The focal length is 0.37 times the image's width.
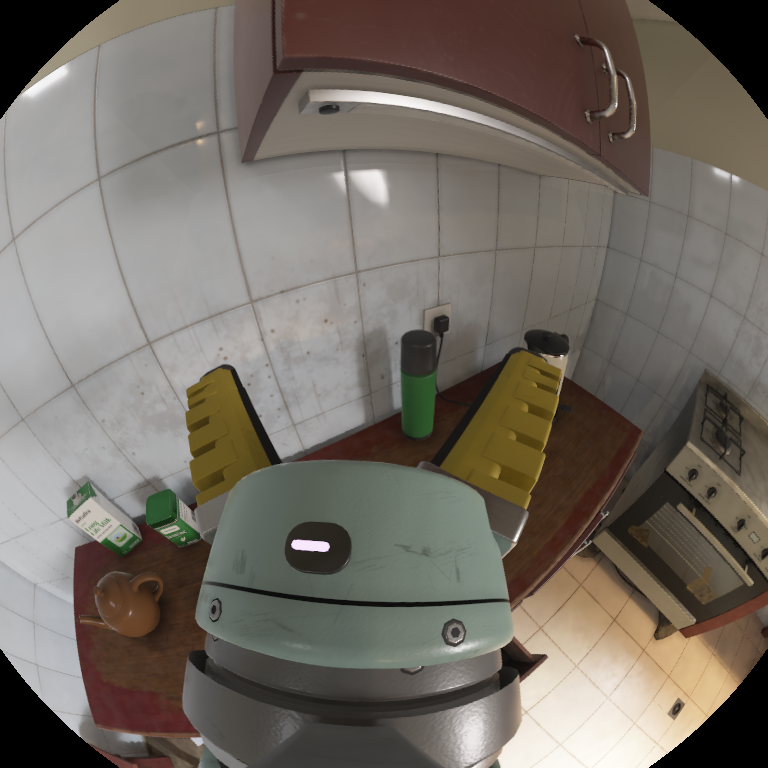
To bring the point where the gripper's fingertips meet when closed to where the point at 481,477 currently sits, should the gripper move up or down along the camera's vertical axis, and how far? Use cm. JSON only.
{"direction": "down", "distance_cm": 2.2}

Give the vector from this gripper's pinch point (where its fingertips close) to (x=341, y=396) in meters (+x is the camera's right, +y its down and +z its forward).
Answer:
(-0.093, 0.029, 0.532)

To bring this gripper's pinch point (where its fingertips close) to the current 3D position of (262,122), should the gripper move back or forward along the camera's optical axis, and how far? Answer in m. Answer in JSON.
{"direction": "forward", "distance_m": 0.039}

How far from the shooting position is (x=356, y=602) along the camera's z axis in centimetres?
2.8

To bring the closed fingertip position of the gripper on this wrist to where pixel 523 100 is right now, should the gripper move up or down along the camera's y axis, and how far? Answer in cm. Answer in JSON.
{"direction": "up", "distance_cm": 24.5}

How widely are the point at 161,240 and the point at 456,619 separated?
0.508m

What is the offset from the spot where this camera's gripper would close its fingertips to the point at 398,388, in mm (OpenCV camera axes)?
(45, 12, 617)

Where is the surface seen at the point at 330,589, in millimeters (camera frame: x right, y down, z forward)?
(-7, 26, 29)

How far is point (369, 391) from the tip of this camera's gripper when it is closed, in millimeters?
571

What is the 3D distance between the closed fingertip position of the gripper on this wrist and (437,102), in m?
0.250

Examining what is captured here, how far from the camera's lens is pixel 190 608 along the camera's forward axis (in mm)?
332

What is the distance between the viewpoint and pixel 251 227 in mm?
366

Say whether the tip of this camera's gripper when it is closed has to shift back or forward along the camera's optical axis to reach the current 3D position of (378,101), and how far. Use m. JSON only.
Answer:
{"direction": "forward", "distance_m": 0.018}

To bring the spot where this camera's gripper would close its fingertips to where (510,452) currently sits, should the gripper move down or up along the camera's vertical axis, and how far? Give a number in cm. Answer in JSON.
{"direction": "down", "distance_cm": 1.7}

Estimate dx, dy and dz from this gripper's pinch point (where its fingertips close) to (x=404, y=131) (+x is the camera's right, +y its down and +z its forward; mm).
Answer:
(33, -329, 143)

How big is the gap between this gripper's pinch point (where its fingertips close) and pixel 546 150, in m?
0.393

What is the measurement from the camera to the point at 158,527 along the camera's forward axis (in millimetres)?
378

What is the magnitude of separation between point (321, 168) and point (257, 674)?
53.1cm

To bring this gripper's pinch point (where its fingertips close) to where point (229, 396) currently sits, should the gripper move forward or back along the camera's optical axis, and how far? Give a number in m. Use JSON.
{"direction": "back", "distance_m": 0.028}

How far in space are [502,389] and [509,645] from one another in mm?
819
